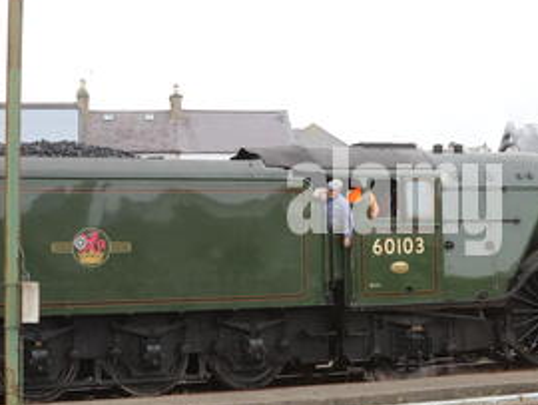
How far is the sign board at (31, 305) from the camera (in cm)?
946.1
